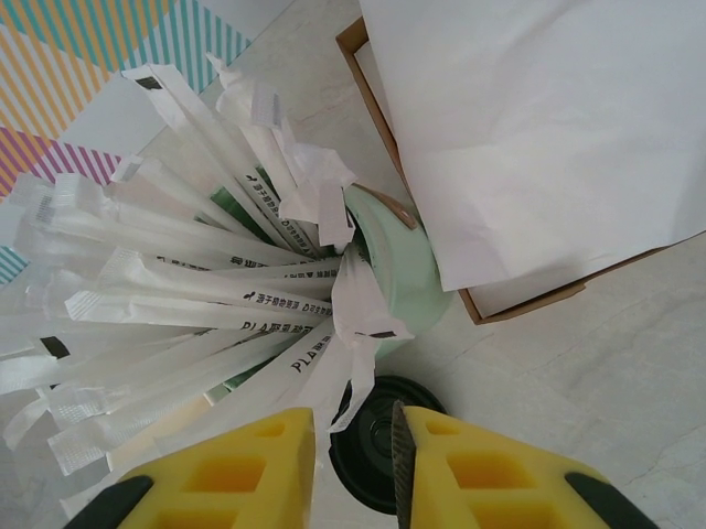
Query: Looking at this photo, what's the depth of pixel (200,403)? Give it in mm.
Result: 205 mm
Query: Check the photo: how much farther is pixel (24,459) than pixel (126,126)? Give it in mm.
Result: 134 mm
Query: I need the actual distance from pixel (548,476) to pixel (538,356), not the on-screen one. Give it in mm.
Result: 248 mm
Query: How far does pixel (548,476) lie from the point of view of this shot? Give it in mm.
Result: 62 mm
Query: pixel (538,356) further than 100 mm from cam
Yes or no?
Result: yes
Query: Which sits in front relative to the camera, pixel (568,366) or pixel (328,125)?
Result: pixel (568,366)
